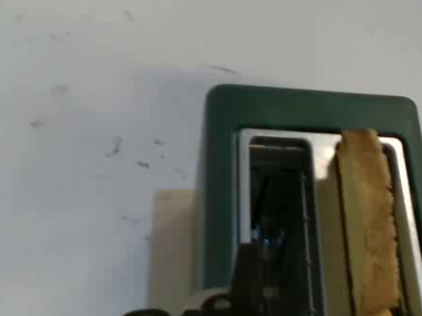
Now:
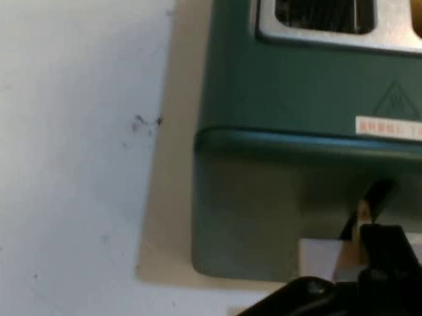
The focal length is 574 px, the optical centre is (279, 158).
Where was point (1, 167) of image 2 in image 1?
out of view
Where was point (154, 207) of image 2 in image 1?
out of view
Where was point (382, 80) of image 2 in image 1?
out of view
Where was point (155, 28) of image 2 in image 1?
[136, 254]
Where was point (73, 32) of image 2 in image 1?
[63, 267]
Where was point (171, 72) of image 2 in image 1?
[152, 300]
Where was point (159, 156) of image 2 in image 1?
out of view
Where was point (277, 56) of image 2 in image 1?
out of view
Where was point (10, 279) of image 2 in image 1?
out of view
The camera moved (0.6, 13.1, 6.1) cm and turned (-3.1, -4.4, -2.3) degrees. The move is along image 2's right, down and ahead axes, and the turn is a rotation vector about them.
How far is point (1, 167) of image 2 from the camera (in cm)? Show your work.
In image 1: out of view, so can't triangulate
Depth by eye ≈ 32.6 cm
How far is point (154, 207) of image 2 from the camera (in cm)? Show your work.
In image 1: out of view, so can't triangulate
Depth by eye ≈ 32.5 cm
